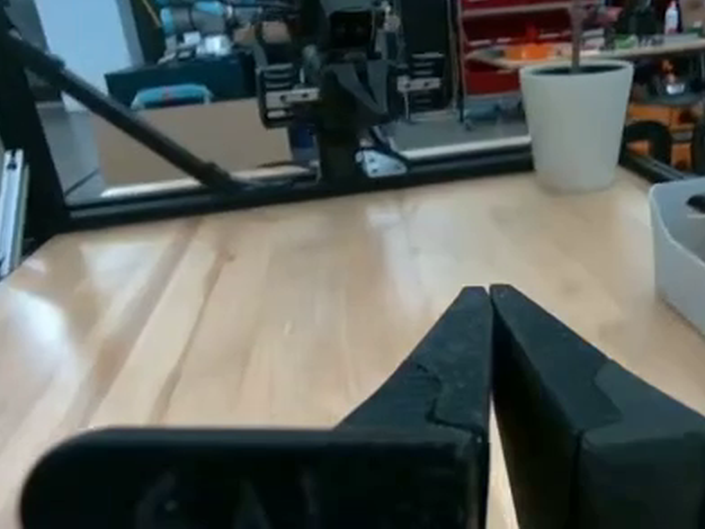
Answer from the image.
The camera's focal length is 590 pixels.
Bucketing x into two bins where bin 0 is the left half, which does the white plant pot at (574, 103) fall in, column 1 or column 0?
(A) column 1 (B) column 0
(A)
Splitting the image down the middle, would the right piece hold more or less of the white plant pot at (574, 103) than the left piece?
(A) more (B) less
(A)
